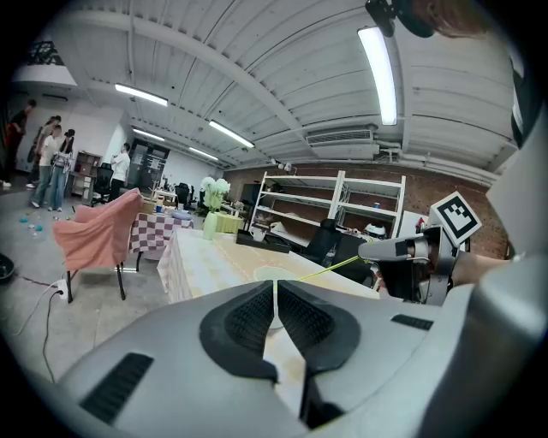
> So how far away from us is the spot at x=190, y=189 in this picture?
approximately 164.6 in
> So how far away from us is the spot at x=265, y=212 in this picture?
approximately 133.6 in
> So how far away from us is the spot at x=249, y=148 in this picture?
approximately 152.5 in
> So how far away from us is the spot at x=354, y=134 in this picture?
approximately 69.3 in
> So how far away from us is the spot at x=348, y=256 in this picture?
approximately 57.5 in
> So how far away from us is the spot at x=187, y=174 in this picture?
approximately 186.8 in
